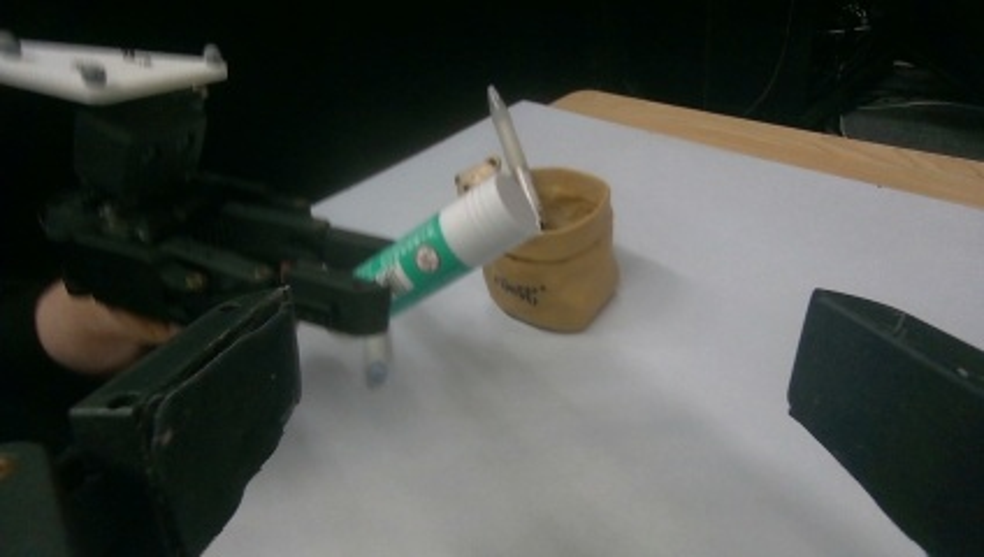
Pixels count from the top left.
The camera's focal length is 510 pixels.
In real life, the white-capped teal glue stick at pixel column 479, row 226 is about 2.5 inches long.
The z-distance from the camera to the white-capped teal glue stick at pixel column 479, row 226 is 6.7 inches.
Edge to edge, the white-capped teal glue stick at pixel column 479, row 226 spans 0.9 inches.
